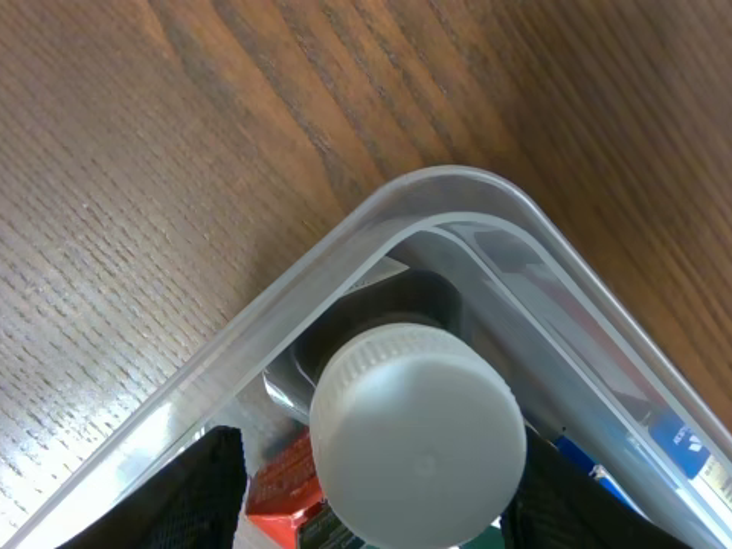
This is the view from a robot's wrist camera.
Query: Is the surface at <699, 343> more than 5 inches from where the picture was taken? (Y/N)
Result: Y
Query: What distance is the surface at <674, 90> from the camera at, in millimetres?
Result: About 187 millimetres.
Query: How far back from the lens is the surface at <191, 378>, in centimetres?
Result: The surface at <191, 378> sits about 17.4 centimetres away.
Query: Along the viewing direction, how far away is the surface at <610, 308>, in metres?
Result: Depth: 0.194 metres.
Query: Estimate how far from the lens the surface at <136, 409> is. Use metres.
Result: Roughly 0.174 metres.
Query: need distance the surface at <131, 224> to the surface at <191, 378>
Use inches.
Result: My estimate is 2.2 inches.
